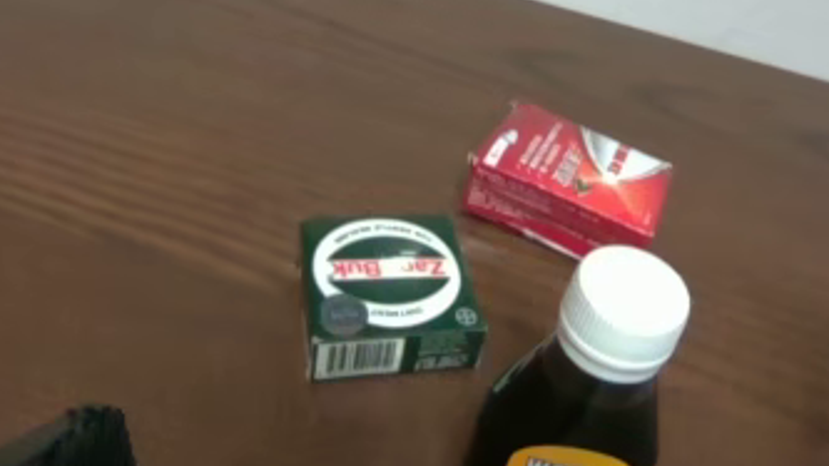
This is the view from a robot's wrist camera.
Is it a mistake to try to cover the green Zam-Buk box at 397,320 with a cloth cut exactly to the outline of the white cap at 628,302?
yes
If told to leave out the narrower object, which of the white cap at 628,302 or the green Zam-Buk box at 397,320 would you keep?
the green Zam-Buk box
For someone being photographed and looking back at this camera, is the white cap at 628,302 on their right or left?
left
